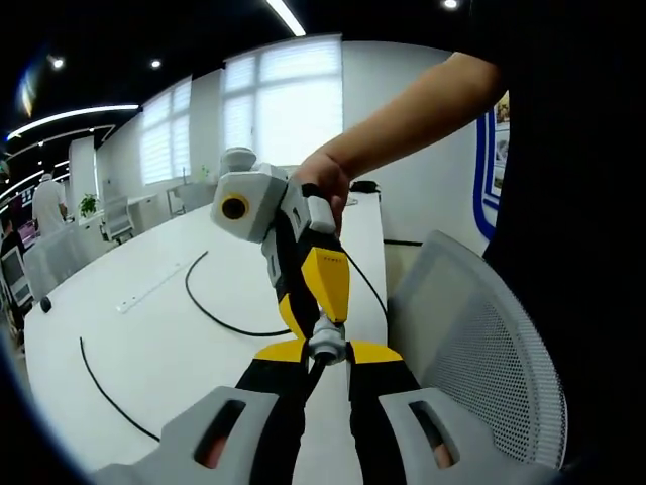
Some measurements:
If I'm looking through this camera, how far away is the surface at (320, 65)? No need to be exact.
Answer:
202 cm
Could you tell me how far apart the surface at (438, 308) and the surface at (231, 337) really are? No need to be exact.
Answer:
36 cm
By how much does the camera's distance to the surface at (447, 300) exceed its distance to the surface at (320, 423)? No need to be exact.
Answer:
10 cm
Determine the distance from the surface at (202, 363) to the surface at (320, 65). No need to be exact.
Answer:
306 cm
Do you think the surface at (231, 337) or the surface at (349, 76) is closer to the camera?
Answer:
The surface at (231, 337)
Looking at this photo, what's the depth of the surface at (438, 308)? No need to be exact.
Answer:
31 cm
